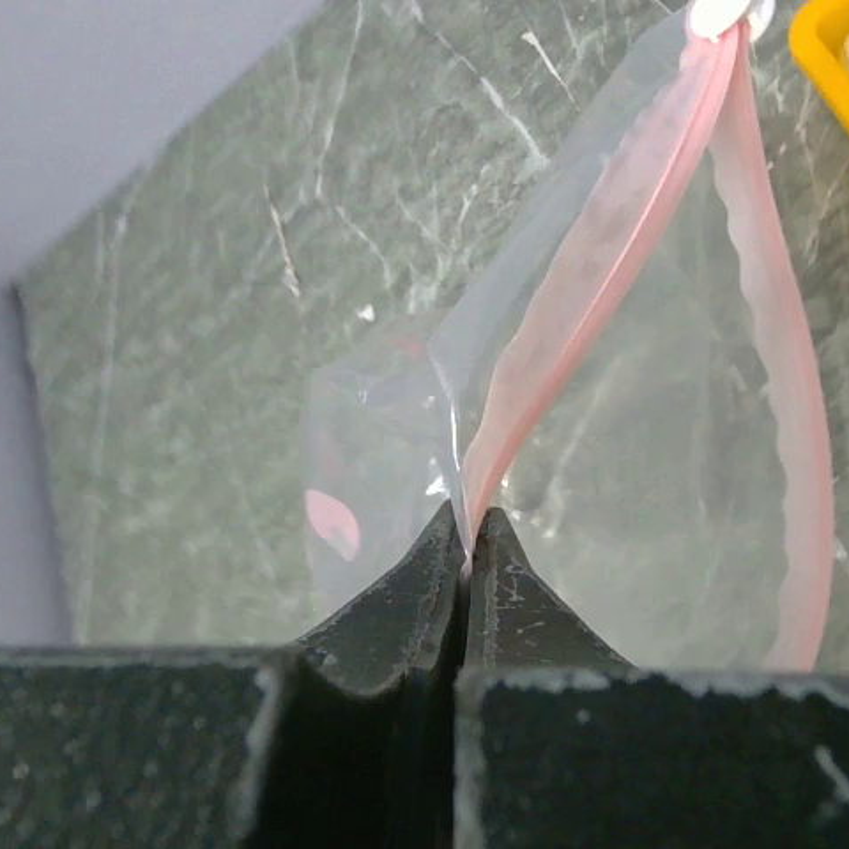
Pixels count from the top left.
[request] whats the distance gripper tips -> the bag at pixel (612, 367)
Measure in cm.
[reply] The gap is 27.8 centimetres.
